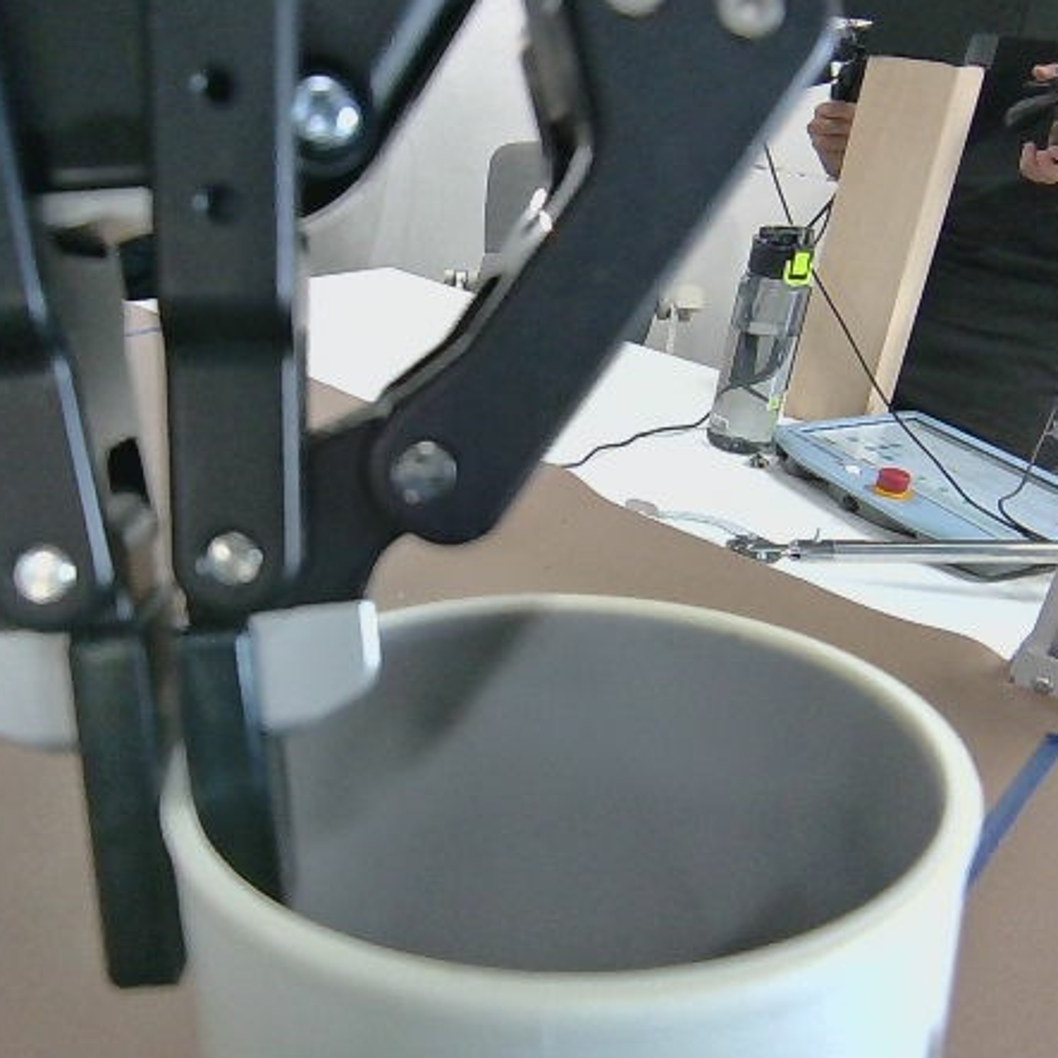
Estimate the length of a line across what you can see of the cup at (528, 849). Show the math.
Physical size ~ 7.4 cm
Edges: (173, 849), (973, 849)
Size in pixels = 973 - 173 = 800 px
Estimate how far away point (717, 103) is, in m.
0.098
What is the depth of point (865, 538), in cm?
100.1
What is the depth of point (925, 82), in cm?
112.2
